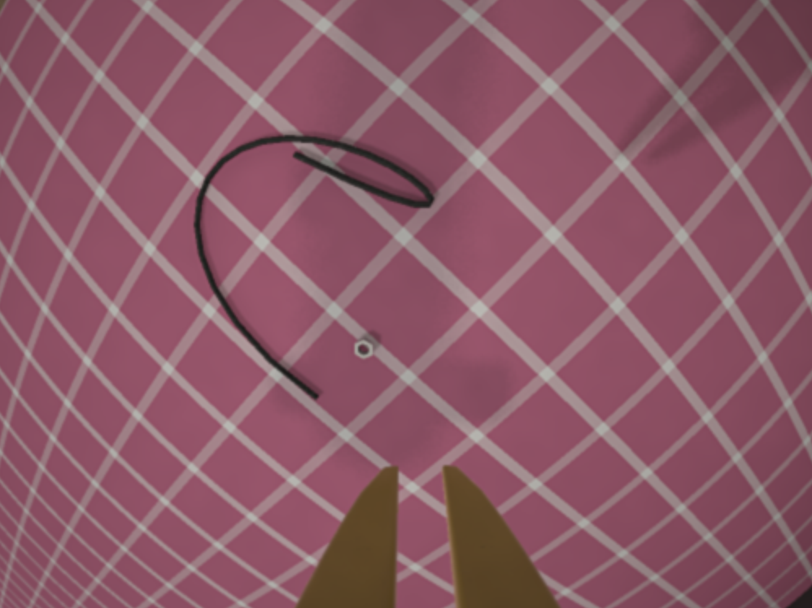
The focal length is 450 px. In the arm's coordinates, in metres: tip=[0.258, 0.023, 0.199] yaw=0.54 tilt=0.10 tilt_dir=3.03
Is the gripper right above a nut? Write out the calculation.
Nut: at (363, 353)
Spot straight below the gripper: (430, 341)
Error right in the image: about -0.036 m
Error up in the image: about -0.006 m
Image right, in the arm's axes = (cos(yaw), sin(yaw)) = (cos(0.54), sin(0.54)) = (0.858, 0.514)
Image up, in the arm's axes = (-sin(yaw), cos(yaw)) = (-0.514, 0.858)
Move = error right * image right + error up * image up = -0.036 * (0.858, 0.514) + (-0.006) * (-0.514, 0.858) = (-0.028, -0.024) m
Goal = tip + move = (0.258, 0.023) + (-0.028, -0.024) = (0.230, -0.001) m
Distance to move = sqrt((-0.028)^2 + (-0.024)^2) = 0.037 m
Lined up (within 0.02 m)? 0.037 >= 0.02, so no
